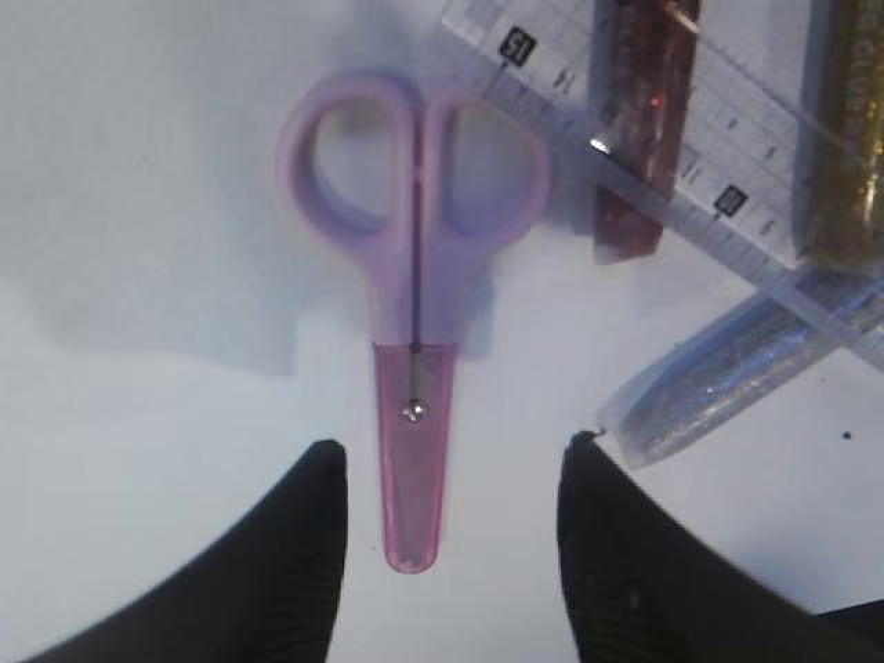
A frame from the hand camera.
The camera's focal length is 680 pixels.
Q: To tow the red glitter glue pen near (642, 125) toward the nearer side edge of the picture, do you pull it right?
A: yes
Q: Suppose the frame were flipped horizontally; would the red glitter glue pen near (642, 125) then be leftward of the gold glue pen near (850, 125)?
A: no
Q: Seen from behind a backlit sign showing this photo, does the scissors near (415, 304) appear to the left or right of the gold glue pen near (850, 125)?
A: right
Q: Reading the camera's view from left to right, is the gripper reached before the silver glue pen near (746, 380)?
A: yes
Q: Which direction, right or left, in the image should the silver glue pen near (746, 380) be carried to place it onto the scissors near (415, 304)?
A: left
